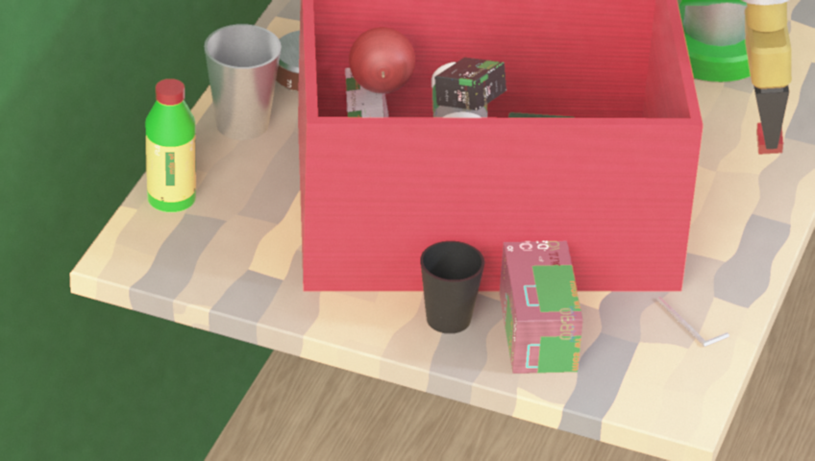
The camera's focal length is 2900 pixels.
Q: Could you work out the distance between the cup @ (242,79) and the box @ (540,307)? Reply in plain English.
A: 0.47 m
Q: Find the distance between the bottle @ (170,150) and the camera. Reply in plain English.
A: Roughly 3.08 m from the viewpoint.
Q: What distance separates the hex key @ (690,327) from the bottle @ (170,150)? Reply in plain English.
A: Somewhere around 0.58 m.
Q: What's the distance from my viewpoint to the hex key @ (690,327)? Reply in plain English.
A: Roughly 3.01 m from the viewpoint.
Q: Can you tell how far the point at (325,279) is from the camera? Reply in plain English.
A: Roughly 3.03 m from the viewpoint.
